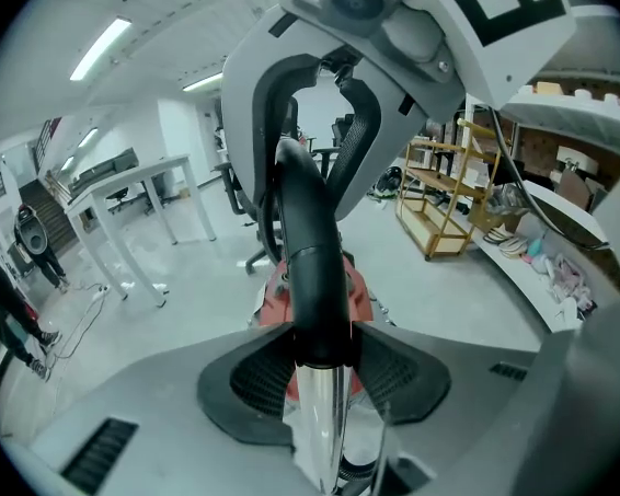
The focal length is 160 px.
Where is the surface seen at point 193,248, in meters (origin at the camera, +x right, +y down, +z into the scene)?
(-1.046, 0.005, 1.341)

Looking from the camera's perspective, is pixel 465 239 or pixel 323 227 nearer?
pixel 323 227

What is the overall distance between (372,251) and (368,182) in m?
1.050

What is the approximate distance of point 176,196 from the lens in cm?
327.2

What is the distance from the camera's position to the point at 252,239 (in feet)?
4.428

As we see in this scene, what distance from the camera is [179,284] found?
38.47 inches

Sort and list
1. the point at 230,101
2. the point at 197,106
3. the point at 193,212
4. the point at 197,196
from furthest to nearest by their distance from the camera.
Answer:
1. the point at 197,106
2. the point at 193,212
3. the point at 197,196
4. the point at 230,101

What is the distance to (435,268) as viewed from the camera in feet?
2.782

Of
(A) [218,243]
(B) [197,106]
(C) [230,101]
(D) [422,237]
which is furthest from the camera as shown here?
(B) [197,106]

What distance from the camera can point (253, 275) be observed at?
39.01 inches

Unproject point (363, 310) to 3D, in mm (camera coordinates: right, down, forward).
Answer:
(92, 111, 275)

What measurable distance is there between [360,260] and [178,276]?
1280 mm

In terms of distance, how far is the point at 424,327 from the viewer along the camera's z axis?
1.934ft

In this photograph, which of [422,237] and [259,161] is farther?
[422,237]

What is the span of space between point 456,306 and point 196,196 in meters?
1.873

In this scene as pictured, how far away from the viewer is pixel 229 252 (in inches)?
48.19

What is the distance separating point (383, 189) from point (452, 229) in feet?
3.334

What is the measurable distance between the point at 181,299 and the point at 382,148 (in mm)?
1199

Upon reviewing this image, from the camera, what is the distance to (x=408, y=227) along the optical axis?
3.783 feet

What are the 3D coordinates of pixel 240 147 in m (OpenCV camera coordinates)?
(-0.038, -0.054, 0.079)

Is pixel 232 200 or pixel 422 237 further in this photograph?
pixel 422 237

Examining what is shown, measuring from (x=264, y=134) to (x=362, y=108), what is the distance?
0.052m

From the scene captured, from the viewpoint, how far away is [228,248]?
4.199ft
